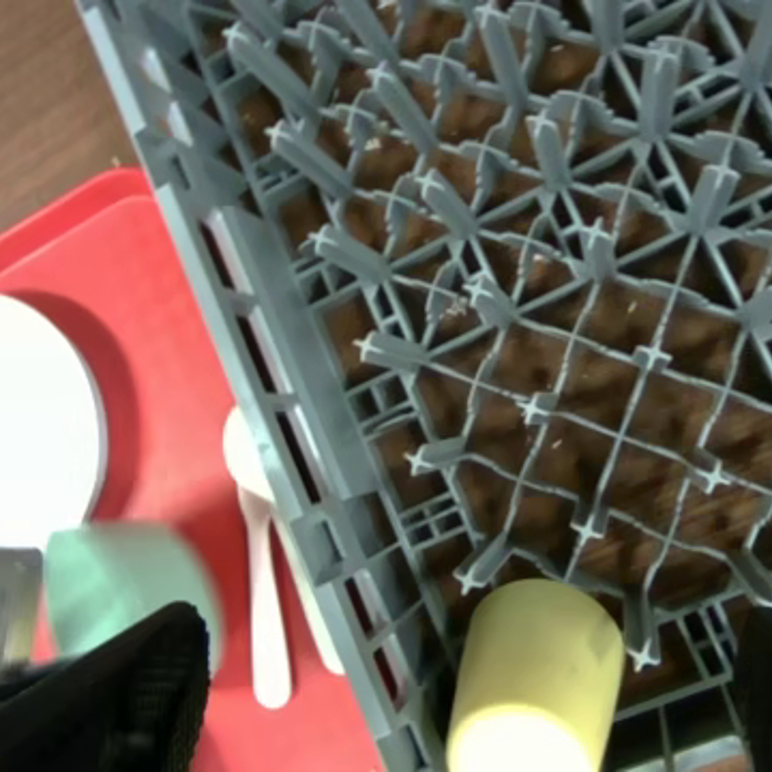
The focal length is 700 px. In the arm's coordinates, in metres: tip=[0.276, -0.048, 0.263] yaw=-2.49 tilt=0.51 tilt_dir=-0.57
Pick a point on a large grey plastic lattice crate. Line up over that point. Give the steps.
Large grey plastic lattice crate: at (674, 275)
Spot straight below the gripper: (571, 477)
Gap right in the picture ≈ 0.053 m
Gap up in the picture ≈ 0.103 m
Picture right, in the arm's axes = (cos(yaw), sin(yaw)) = (cos(-2.49), sin(-2.49)) = (-0.795, -0.606)
Picture up, in the arm's axes = (-sin(yaw), cos(yaw)) = (0.606, -0.795)
Move = gap right × picture right + gap up × picture up = 0.053 × (-0.795, -0.606) + 0.103 × (0.606, -0.795) = (0.020, -0.114) m
Target = tip + move = (0.276, -0.048) + (0.020, -0.114) = (0.296, -0.162) m
Length of the move = √(0.020² + (-0.114)²) = 0.116 m
Lined up before the move (within 0.02 m)? 0.116 ≥ 0.02, so no
